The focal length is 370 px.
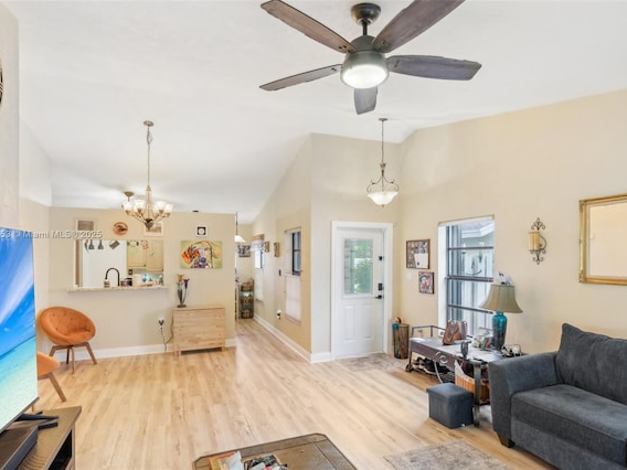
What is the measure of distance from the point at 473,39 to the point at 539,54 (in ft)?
1.74

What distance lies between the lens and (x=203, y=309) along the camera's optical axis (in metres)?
5.68

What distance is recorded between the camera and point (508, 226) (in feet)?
13.3

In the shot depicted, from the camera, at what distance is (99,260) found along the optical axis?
5649 millimetres

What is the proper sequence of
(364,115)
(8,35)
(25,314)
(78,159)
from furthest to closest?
(78,159)
(364,115)
(8,35)
(25,314)

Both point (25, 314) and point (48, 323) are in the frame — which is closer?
point (25, 314)

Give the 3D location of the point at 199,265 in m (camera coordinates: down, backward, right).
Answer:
(0.49, -6.01, -1.84)

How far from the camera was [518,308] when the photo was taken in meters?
3.66

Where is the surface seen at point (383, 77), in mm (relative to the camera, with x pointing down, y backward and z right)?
(-914, -2172, 407)

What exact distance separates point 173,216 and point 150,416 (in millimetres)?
3204

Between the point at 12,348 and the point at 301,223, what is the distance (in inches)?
160

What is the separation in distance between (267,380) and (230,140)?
3242mm

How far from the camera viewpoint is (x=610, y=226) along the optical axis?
3.14 metres

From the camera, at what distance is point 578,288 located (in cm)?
335

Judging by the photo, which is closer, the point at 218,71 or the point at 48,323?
the point at 218,71

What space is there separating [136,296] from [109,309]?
0.39 m

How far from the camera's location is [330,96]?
3.92 metres

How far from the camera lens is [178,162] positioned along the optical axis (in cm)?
581

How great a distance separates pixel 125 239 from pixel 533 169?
5.50 m

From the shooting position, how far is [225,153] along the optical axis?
18.6ft

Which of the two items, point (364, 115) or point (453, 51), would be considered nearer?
point (453, 51)

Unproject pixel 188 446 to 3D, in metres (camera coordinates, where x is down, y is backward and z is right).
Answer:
(1.67, -2.95, -0.99)

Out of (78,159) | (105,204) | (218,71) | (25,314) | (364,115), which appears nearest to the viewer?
(25,314)
